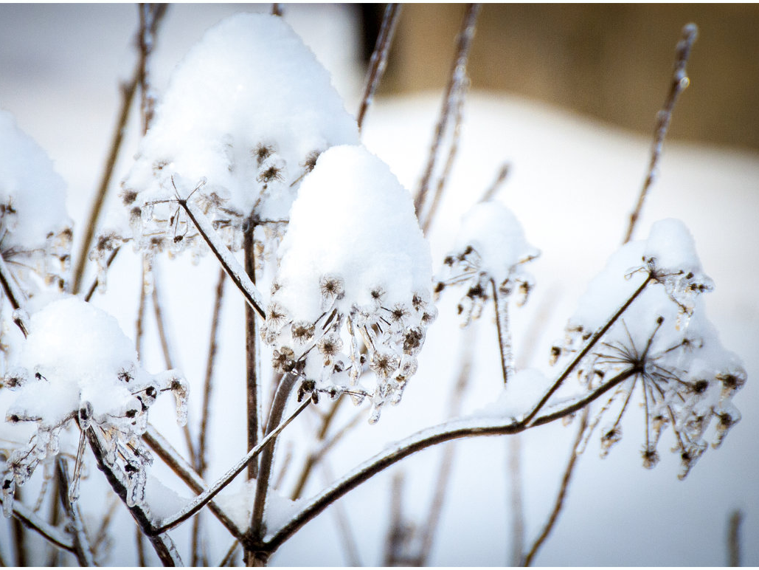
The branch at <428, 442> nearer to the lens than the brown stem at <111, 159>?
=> yep
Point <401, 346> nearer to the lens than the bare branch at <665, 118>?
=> yep
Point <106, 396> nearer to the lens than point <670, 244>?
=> yep
